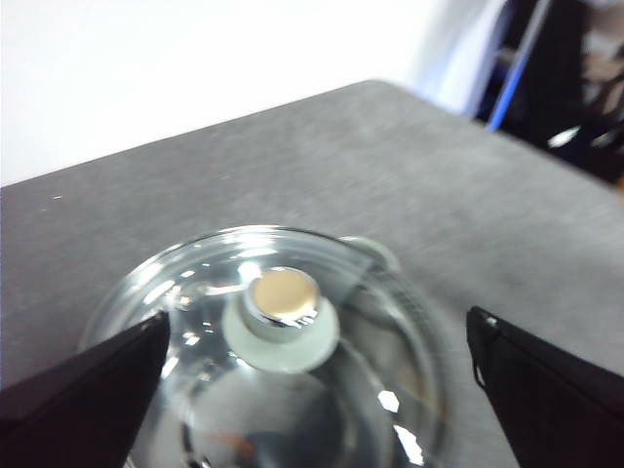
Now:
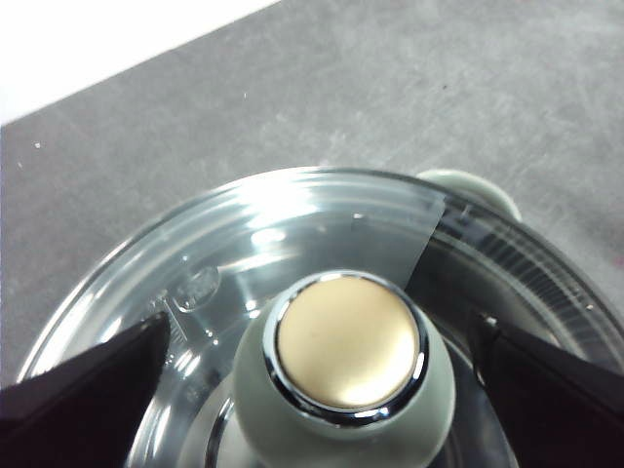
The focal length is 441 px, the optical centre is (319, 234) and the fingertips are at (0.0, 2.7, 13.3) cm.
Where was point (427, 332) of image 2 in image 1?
[323, 300]
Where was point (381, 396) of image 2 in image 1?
[298, 317]
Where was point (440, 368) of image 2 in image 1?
[327, 317]
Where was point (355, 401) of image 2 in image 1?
[286, 318]
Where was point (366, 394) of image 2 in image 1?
[291, 316]
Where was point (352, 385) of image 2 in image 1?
[286, 312]
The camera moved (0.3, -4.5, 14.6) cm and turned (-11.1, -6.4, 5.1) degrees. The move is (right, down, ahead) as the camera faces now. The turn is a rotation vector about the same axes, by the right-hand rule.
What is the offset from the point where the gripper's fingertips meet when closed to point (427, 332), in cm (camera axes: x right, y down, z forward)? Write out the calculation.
Same point in image 1: (323, 300)
Lens distortion: small
With the camera's turn undone = (323, 300) rotated by (11.1, 6.4, -5.1) degrees = (374, 211)
Shift in y = 211 - 332 = -121 px
Pixels from centre = 211 - 234 = -23 px
Depth = (focal length × move down - pixels from centre × move ahead) / shift = (441 × (-4.5) - (-23) × 14.6) / (-121) = (-1984.5 - (-335.8)) / (-121) = -1648.7 / (-121) = 13.6 cm
Right of the camera = (x - centre x) × depth / focal length = (427 - 319) × 13.6 / 441 = 3.3 cm
Down from the camera = (y - centre y) × depth / focal length = (332 - 234) × 13.6 / 441 = 3.0 cm
From the fingertips = (right, down, depth) - fingertips = (3.3, 3.0, 13.6) - (0.0, 2.7, 13.3) = (3.3, 0.3, 0.3) cm
Would the fingertips close on that exact spot? maybe
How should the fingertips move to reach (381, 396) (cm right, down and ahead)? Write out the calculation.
Same point in image 1: (298, 317)
Lens distortion: small
With the camera's turn undone = (298, 317) rotated by (11.1, 6.4, -5.1) degrees = (351, 230)
Shift in y = 230 - 396 = -166 px
Pixels from centre = 230 - 234 = -4 px
Depth = (focal length × move down - pixels from centre × move ahead) / shift = (441 × (-4.5) - (-4) × 14.6) / (-166) = (-1984.5 - (-58.4)) / (-166) = -1926.1 / (-166) = 11.6 cm
Right of the camera = (x - centre x) × depth / focal length = (381 - 319) × 11.6 / 441 = 1.6 cm
Down from the camera = (y - centre y) × depth / focal length = (396 - 234) × 11.6 / 441 = 4.3 cm
From the fingertips = (right, down, depth) - fingertips = (1.6, 4.3, 11.6) - (0.0, 2.7, 13.3) = (1.6, 1.6, -1.7) cm
Would the fingertips close on that exact spot? yes
